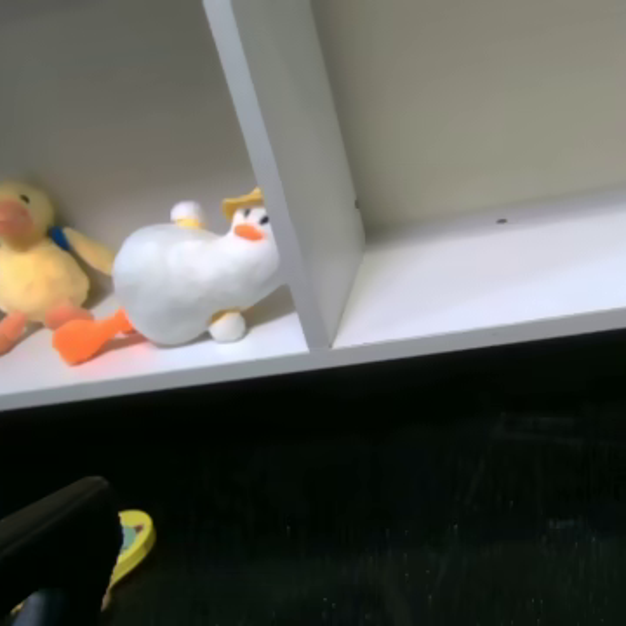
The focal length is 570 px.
**Question:** Can you see if the yellow duck at (35, 270) is left of the fingertips?
**Answer:** yes

**Question:** What advance is still needed to bring the fingertips level with the yellow duck at (35, 270)? [centimetres] Tell me briefly.
**Answer:** Close to 31 cm.

